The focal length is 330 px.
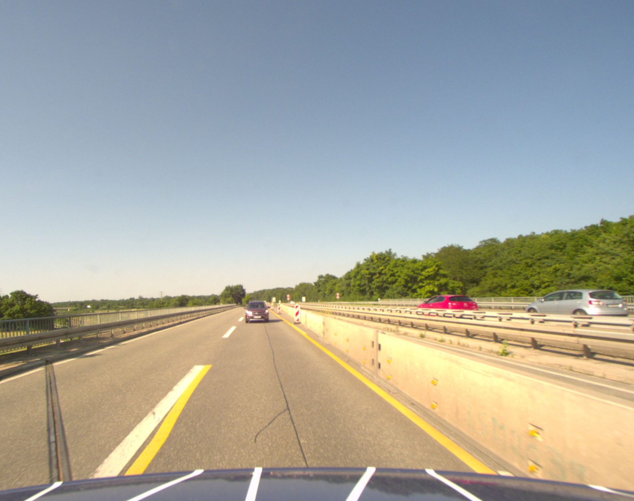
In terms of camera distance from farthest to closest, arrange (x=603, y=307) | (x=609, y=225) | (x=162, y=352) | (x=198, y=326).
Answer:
1. (x=609, y=225)
2. (x=198, y=326)
3. (x=603, y=307)
4. (x=162, y=352)

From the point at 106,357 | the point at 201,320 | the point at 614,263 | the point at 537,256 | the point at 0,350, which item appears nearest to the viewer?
the point at 0,350

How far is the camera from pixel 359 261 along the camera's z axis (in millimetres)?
76430

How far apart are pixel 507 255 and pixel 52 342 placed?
67.8 meters

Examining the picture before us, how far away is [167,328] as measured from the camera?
59.3 ft

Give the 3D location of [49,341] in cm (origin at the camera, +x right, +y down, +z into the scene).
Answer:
(-772, 254, 816)

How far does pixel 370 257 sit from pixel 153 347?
62.7 meters

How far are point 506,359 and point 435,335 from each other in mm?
5200

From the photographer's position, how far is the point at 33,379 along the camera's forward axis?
608cm

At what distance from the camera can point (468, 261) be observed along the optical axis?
6976 centimetres

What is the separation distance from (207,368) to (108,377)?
2.21m

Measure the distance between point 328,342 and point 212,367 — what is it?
4458 millimetres

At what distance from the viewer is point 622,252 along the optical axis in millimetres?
43848

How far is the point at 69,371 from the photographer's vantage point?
272 inches

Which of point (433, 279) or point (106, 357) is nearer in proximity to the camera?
point (106, 357)

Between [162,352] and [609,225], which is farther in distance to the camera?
[609,225]

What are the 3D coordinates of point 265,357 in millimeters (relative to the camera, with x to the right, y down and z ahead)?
(-1533, 3070, 9182)

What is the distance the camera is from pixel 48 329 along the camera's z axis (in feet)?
32.1

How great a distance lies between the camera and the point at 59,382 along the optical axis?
582 cm

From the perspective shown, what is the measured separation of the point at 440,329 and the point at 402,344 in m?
1.57

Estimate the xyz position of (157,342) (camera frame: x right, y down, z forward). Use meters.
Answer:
(-6.43, 3.63, 12.13)

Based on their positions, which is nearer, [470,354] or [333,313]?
[470,354]

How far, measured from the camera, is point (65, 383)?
19.1ft
